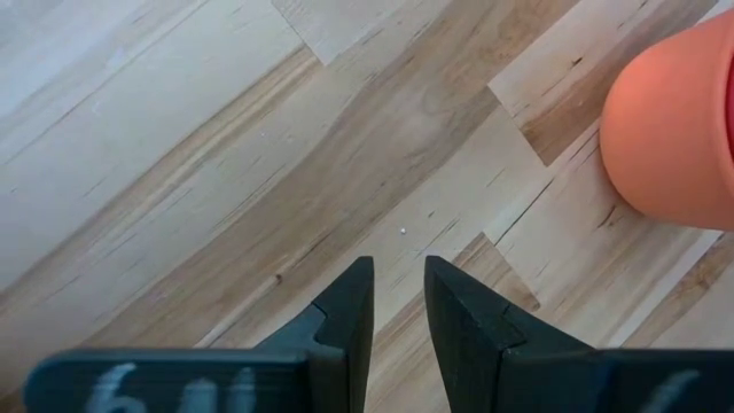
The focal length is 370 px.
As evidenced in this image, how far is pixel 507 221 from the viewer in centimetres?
15.4

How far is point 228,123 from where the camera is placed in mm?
129

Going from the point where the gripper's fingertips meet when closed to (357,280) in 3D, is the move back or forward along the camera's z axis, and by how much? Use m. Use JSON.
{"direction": "back", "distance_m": 0.023}

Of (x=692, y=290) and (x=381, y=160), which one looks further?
(x=692, y=290)

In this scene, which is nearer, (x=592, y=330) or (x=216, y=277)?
(x=216, y=277)

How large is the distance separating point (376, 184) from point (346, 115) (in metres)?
0.03

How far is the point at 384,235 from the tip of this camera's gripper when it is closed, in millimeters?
35

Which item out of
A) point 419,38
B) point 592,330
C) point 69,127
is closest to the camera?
point 69,127

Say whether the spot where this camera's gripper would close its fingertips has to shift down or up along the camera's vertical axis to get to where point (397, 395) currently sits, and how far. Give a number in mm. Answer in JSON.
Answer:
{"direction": "down", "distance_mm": 54}

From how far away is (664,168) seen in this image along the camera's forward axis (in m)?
0.13

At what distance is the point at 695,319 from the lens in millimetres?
178

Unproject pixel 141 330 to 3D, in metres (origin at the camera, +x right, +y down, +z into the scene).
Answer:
(-0.078, 0.041, 0.125)

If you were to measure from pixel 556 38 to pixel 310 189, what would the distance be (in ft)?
0.40

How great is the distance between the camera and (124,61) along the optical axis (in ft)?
0.40

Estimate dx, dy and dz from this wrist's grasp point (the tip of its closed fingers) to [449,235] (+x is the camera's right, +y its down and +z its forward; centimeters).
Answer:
(2.2, -0.9, 3.9)

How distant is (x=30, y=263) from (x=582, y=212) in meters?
0.21

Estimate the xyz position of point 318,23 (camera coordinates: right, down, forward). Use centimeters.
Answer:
(-1.9, -6.8, 13.4)

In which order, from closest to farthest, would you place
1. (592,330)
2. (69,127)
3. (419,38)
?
(69,127) < (419,38) < (592,330)

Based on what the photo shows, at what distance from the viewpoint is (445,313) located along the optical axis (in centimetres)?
8.5

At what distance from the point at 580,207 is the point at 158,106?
0.17 m

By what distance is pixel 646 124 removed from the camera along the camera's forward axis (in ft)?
0.42

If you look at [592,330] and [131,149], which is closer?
[131,149]

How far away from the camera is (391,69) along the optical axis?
141 mm

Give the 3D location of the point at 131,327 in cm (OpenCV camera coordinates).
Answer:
(-8.1, 4.0, 12.5)

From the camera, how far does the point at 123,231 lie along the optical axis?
0.12 m

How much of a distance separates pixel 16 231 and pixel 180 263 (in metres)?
0.05

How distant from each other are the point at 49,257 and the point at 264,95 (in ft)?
0.29
